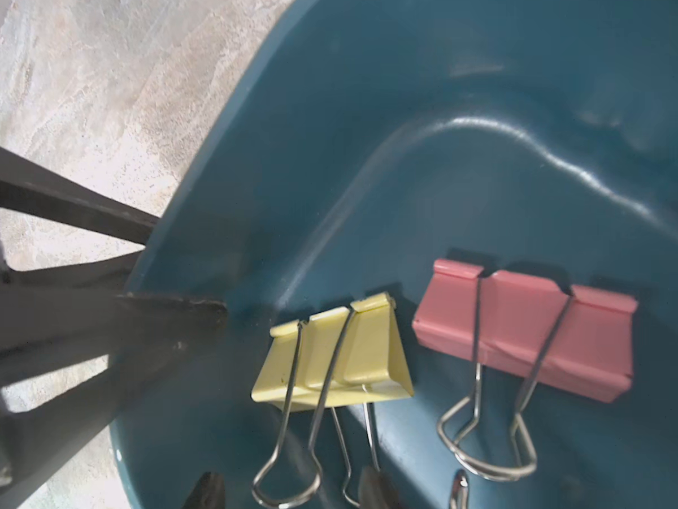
Suppose another picture is butted against this photo's right edge. Is the pink clip at pixel (587,361) nearer that shared border than the opposite edge?
yes
Suppose the yellow clip at pixel (369,369) gets towed away from the pink clip at pixel (587,361). Which side of the yellow clip at pixel (369,369) is at the front, right or left?
left
